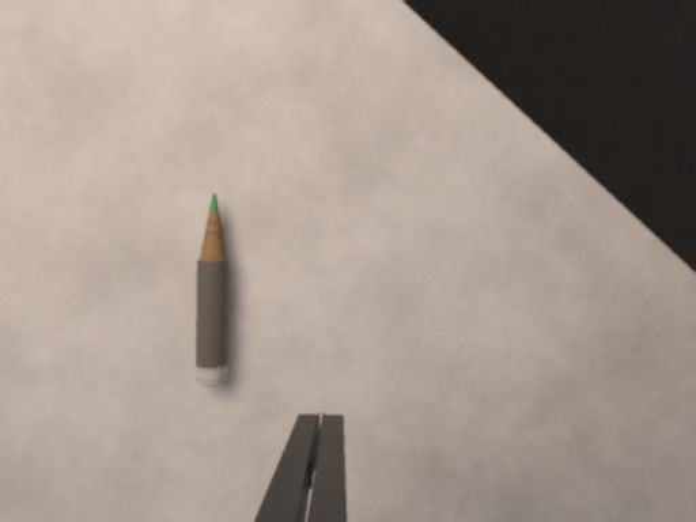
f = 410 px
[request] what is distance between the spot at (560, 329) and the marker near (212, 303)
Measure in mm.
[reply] ~201 mm
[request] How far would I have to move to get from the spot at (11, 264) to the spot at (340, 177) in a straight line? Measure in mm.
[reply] ~188 mm
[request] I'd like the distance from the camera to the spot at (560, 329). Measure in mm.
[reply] ~246 mm
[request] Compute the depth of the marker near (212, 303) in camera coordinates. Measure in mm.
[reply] ~219 mm
